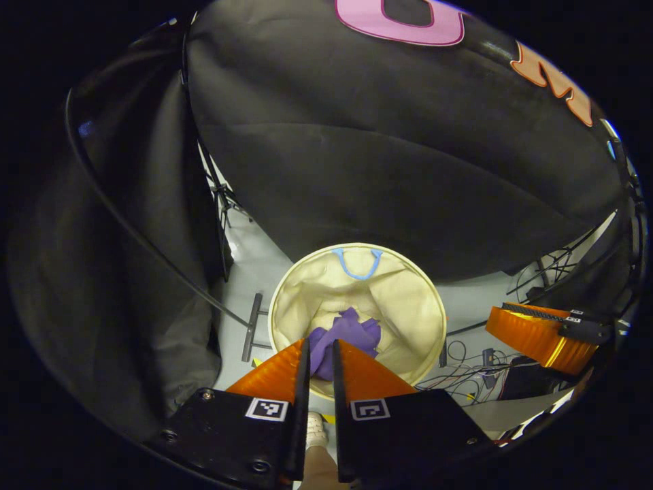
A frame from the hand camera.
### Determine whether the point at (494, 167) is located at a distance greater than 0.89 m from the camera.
No.

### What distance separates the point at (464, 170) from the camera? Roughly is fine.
Approx. 0.43 m.

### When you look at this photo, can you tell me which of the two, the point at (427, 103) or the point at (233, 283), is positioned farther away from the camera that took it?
The point at (233, 283).

